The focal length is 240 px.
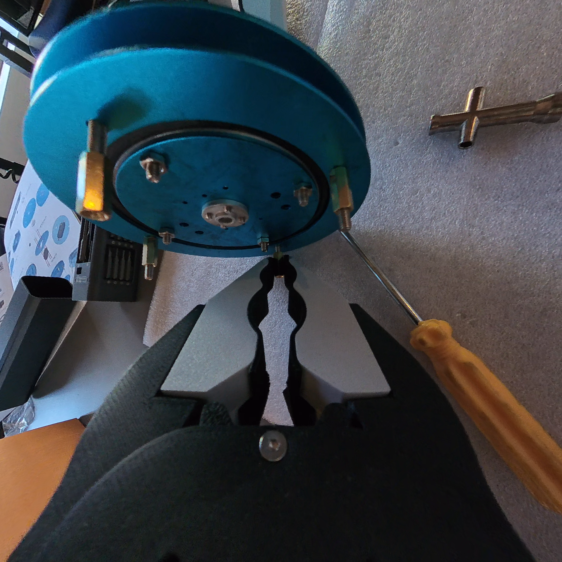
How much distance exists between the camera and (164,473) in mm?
46

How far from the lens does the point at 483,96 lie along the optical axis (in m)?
0.109

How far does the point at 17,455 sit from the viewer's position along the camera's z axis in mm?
197

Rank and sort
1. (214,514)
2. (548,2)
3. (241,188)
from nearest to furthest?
(214,514) < (241,188) < (548,2)

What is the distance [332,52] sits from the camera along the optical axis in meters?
0.153

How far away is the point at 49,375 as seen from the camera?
303mm

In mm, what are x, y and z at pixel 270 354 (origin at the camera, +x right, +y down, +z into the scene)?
(-7, 47, 152)

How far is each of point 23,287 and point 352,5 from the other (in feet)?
1.258

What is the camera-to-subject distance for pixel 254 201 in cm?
9.1

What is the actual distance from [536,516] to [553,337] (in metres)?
0.068

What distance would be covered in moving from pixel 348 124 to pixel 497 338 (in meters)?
0.106

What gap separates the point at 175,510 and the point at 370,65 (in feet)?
0.682

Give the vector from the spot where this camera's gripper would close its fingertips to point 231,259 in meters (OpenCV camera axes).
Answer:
(-0.036, -0.002, 0.023)

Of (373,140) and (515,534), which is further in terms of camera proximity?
(373,140)

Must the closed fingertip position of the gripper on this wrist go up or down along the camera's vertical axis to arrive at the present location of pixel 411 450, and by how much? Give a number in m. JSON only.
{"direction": "down", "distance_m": 0.052}

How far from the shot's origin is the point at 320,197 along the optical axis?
91mm

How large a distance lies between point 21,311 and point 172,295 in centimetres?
19.2

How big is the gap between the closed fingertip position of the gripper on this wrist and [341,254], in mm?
39

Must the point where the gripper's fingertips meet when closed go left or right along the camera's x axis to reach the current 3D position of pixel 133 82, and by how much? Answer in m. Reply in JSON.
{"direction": "left", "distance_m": 0.031}

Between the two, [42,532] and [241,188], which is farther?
[241,188]

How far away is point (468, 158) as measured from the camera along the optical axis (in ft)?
0.368

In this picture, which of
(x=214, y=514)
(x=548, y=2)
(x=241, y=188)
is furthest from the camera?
(x=548, y=2)

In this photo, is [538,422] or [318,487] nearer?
[318,487]

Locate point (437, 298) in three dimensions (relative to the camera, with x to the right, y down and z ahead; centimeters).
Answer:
(7.5, 0.8, 11.3)

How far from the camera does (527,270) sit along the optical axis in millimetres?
98

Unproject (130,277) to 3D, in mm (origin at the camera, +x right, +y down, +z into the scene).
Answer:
(-144, -3, 225)

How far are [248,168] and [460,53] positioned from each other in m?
0.135
